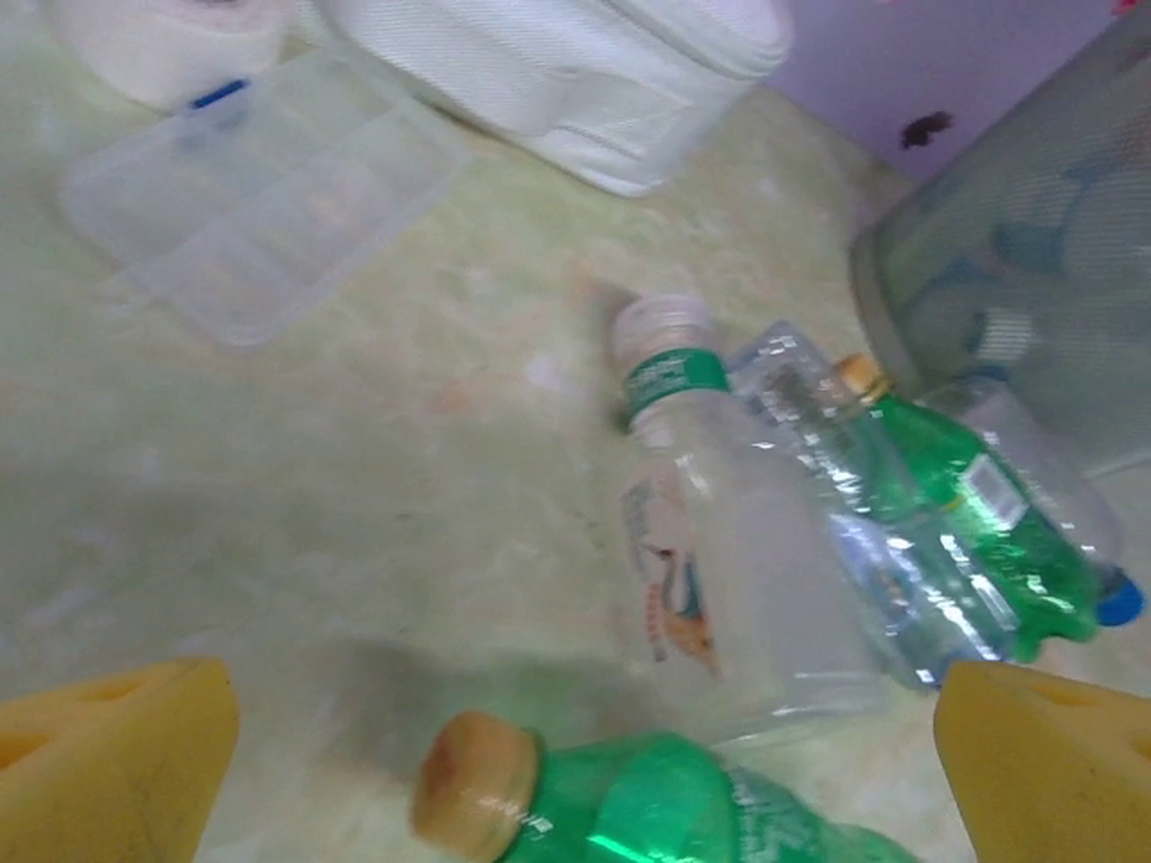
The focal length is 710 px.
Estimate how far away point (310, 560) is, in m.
0.195
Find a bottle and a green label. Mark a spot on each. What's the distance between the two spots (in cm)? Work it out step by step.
Bottle: pixel (650, 799), depth ≈ 16.0 cm
Green label: pixel (677, 369), depth ≈ 25.6 cm
Difference across the image ≈ 10.8 cm
Depth difference = 25.6 − 16.0 = 9.6 cm
Total distance = √(difference across the image² + depth difference²) = √(10.8² + 9.6²) = 14.4 cm
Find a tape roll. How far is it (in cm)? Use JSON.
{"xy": [166, 53], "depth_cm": 21.1}
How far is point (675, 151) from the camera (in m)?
0.325
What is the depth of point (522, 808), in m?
0.152
